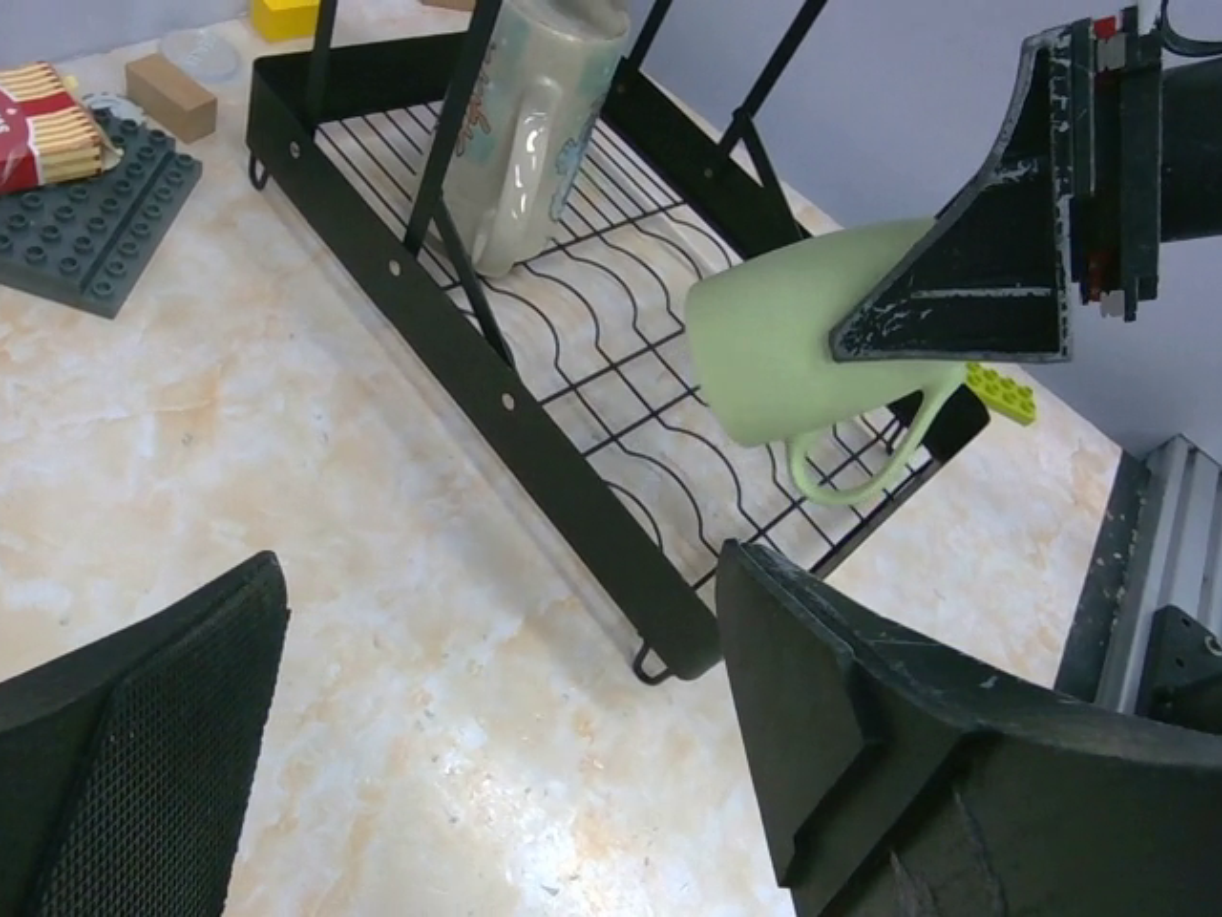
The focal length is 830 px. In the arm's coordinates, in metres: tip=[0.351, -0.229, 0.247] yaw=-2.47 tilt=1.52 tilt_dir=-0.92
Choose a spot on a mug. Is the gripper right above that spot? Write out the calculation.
Mug: pixel (764, 310)
Going straight down, the gripper lands at: (346, 842)
Gap right in the picture ≈ 0.130 m
Gap up in the picture ≈ 0.179 m
Picture right, in the arm's axes = (cos(yaw), sin(yaw)) = (cos(-2.47), sin(-2.47)) = (-0.783, -0.622)
Picture up, in the arm's axes = (-sin(yaw), cos(yaw)) = (0.622, -0.783)
Move = gap right * picture right + gap up * picture up = 0.130 * (-0.783, -0.622) + 0.179 * (0.622, -0.783) = (0.010, -0.221) m
Goal = tip + move = (0.351, -0.229) + (0.010, -0.221) = (0.361, -0.450) m
Length of the move = sqrt(0.010^2 + (-0.221)^2) = 0.221 m
Lined up (within 0.02 m)? 0.221 >= 0.02, so no
